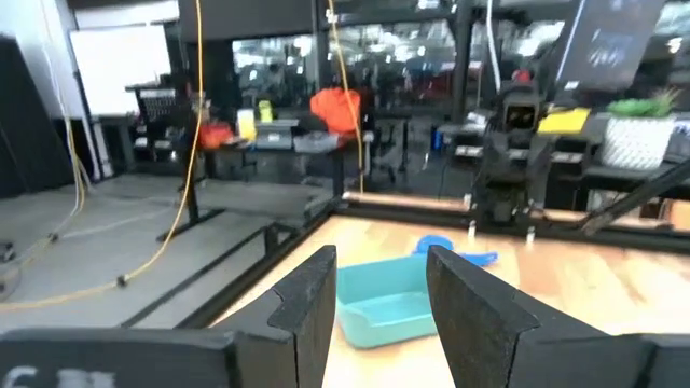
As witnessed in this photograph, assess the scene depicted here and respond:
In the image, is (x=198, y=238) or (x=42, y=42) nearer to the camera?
(x=198, y=238)

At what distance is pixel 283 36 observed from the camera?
3.623 meters

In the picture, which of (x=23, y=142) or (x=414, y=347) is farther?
(x=23, y=142)

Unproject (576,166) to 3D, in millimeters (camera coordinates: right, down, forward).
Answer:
(332, -46, 503)

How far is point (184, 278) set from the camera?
225.8 cm

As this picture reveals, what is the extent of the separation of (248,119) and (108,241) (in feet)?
5.246

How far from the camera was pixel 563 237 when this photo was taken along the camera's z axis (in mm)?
657

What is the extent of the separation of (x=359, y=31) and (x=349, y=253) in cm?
334.2

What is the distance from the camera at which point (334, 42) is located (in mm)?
3501

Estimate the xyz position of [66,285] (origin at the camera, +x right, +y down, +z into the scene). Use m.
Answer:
(-1.794, 0.556, 2.199)

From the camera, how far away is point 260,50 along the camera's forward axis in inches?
147.12

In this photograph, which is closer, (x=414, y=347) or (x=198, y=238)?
(x=414, y=347)

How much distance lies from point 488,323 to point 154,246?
3.111 m

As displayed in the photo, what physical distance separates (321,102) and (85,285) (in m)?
2.236

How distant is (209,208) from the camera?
356.9 cm

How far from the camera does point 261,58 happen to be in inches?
148.02

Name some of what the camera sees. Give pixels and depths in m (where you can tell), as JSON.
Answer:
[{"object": "basket", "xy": [376, 302], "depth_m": 0.481}, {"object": "blue cup", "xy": [435, 239]}]

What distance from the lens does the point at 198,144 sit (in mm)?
2478
